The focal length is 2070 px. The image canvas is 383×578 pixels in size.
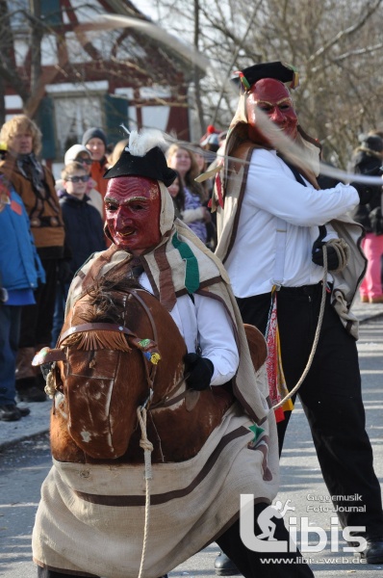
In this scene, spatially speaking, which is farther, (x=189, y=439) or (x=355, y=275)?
(x=355, y=275)

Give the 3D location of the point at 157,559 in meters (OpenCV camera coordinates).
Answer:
(-0.10, 0.81, 6.21)

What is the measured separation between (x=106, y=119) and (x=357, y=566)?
33713 millimetres

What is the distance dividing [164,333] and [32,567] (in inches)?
131

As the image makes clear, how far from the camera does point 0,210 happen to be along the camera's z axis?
15258mm

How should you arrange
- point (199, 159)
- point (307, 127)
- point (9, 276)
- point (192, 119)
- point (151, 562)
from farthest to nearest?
point (192, 119), point (307, 127), point (199, 159), point (9, 276), point (151, 562)

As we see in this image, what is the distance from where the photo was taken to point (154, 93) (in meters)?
43.0

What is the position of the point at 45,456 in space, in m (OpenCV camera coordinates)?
(-0.95, 1.08, 13.42)

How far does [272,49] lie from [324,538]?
22.7 meters

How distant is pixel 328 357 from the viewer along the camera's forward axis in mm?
9016

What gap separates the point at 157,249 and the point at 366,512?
8.17ft

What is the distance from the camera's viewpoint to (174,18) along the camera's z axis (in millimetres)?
23922

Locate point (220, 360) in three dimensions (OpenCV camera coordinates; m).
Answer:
(0.09, 0.23, 6.65)

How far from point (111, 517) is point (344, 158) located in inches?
1207

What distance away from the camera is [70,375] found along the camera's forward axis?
18.4 ft

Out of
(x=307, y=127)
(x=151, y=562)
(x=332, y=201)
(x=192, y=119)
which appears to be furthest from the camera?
(x=192, y=119)

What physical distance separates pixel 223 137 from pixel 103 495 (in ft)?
50.2

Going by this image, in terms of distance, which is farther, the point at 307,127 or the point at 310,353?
the point at 307,127

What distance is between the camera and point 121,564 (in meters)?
6.14

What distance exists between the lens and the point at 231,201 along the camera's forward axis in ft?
29.8

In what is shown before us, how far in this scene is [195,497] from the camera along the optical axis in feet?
21.0

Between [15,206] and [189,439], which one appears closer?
[189,439]

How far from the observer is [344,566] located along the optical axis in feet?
29.7
